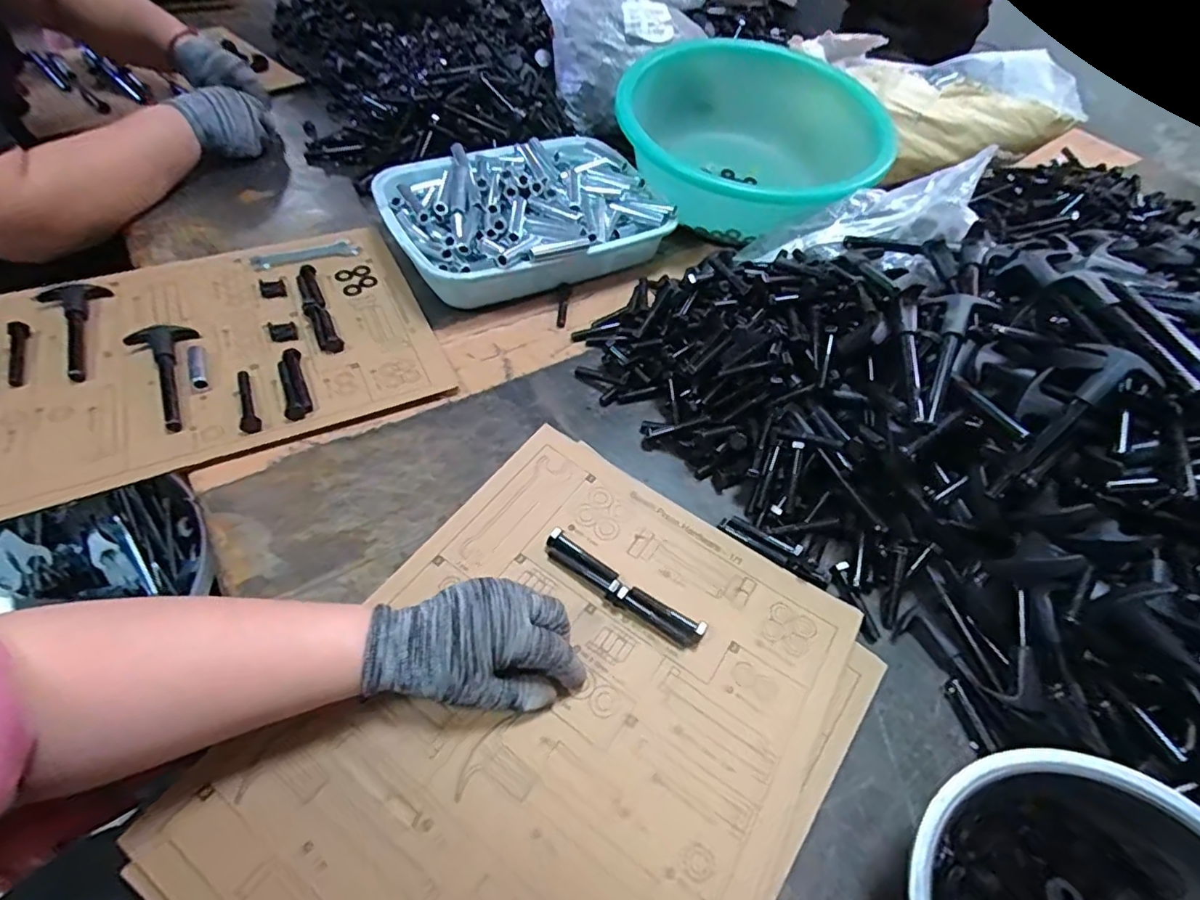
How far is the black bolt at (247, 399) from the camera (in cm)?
51.4
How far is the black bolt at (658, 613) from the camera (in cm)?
41.2
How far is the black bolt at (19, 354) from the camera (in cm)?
53.0
